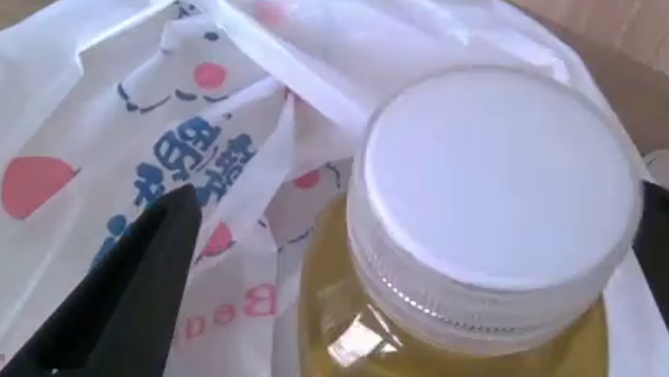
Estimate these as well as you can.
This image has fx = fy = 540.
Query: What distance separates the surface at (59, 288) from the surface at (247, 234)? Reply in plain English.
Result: About 7.8cm.
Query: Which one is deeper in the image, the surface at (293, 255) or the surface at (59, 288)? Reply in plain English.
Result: The surface at (293, 255) sits farther back.
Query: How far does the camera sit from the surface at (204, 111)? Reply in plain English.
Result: That's 23.9cm.
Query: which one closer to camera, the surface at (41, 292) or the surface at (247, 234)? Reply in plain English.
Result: That would be the surface at (41, 292).
